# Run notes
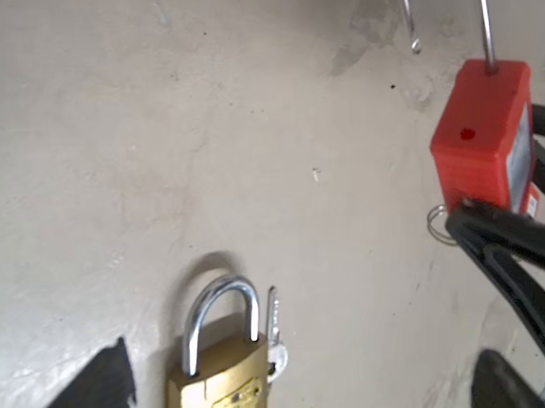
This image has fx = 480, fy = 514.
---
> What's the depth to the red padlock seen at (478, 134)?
About 13.5 centimeters
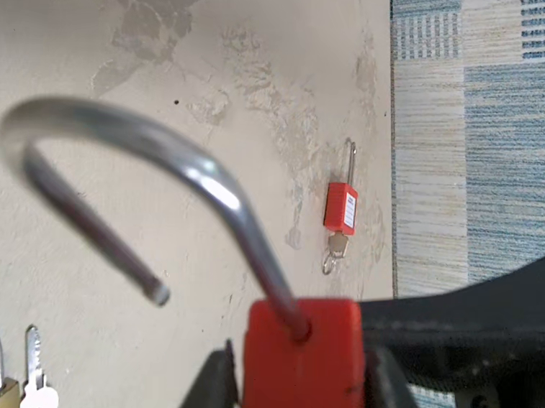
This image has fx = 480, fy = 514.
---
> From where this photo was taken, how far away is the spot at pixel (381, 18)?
About 65.5 centimeters
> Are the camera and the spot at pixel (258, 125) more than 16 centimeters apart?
Yes
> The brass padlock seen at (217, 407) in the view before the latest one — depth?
About 21.9 centimeters
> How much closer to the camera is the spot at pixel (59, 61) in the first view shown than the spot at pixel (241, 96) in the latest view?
21.5 centimeters
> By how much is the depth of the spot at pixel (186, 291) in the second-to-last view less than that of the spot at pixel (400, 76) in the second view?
54.9 centimeters
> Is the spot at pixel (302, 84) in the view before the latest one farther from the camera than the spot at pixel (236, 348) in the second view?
No
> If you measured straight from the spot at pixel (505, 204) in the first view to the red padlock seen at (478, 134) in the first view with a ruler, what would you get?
About 2.3 centimeters
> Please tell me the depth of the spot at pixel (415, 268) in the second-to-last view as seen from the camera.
About 36.2 centimeters
